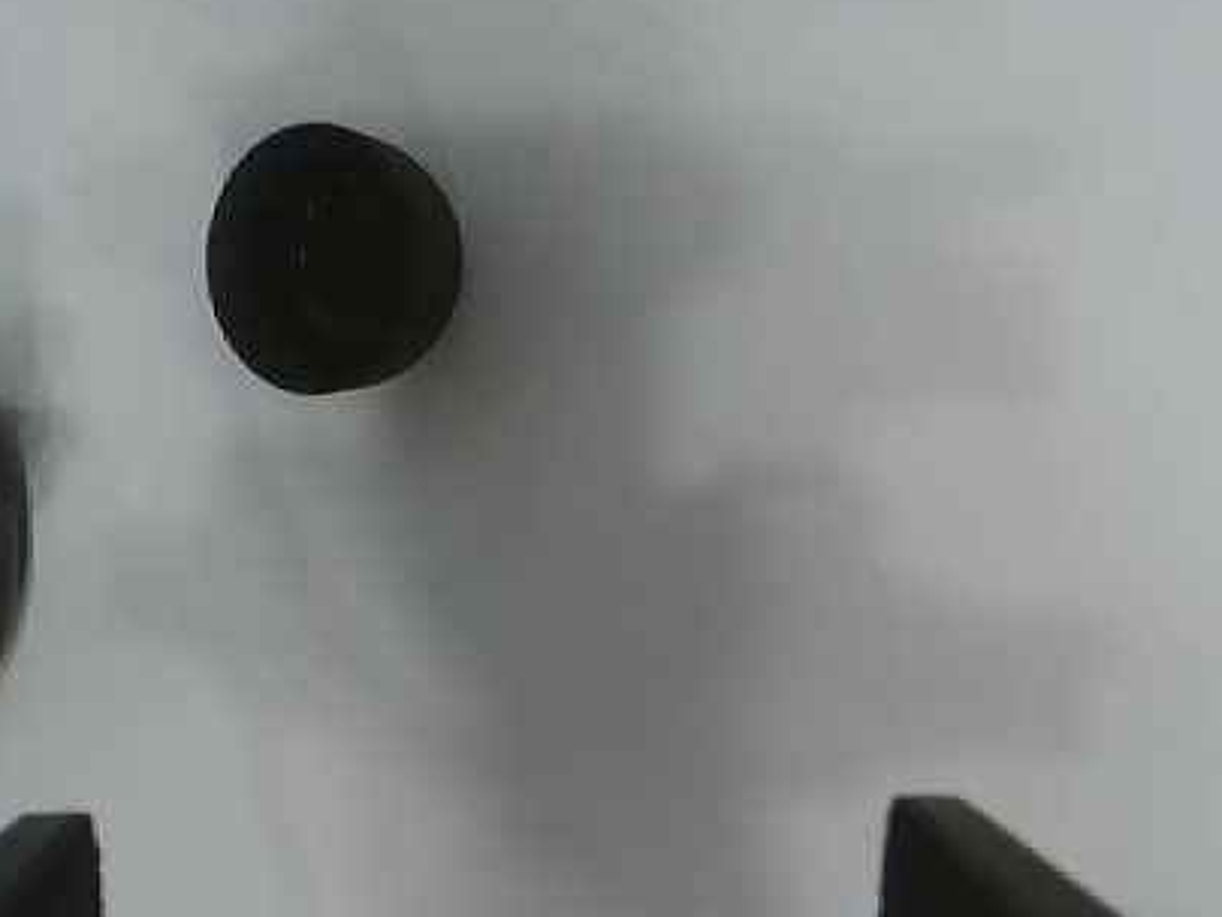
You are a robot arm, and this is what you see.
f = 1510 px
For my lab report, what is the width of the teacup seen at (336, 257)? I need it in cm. about 4.9 centimeters
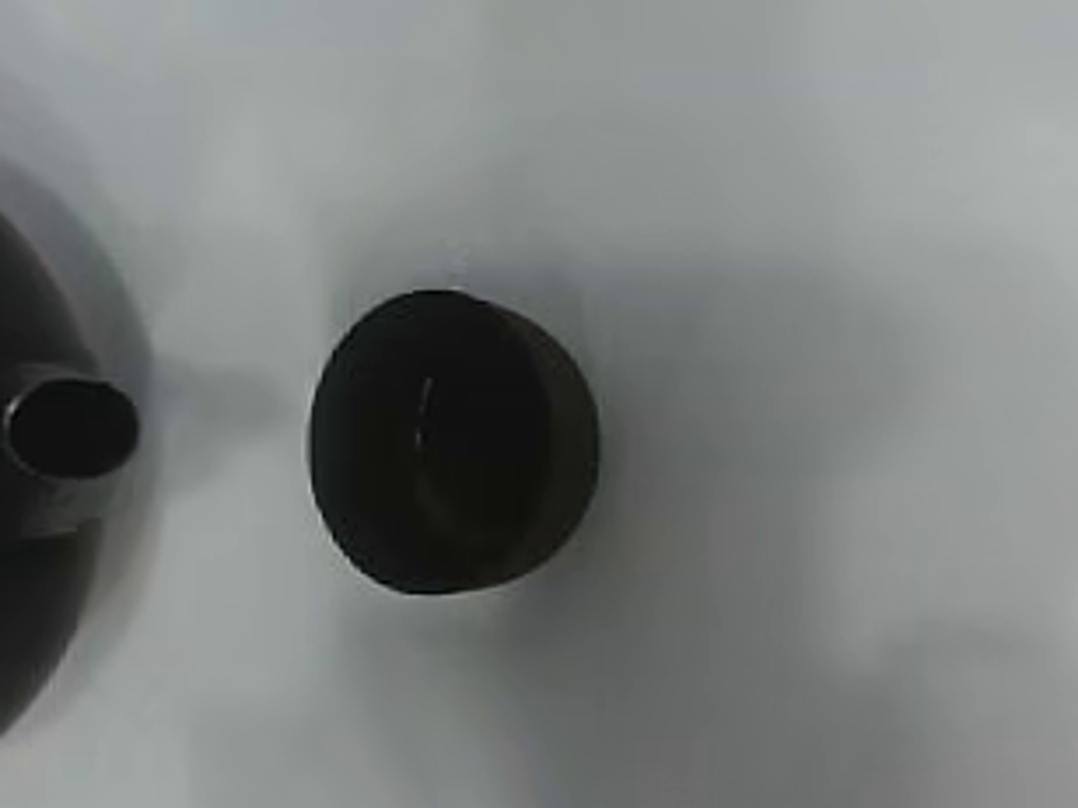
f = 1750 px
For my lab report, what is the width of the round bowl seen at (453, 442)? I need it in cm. about 4.8 centimeters
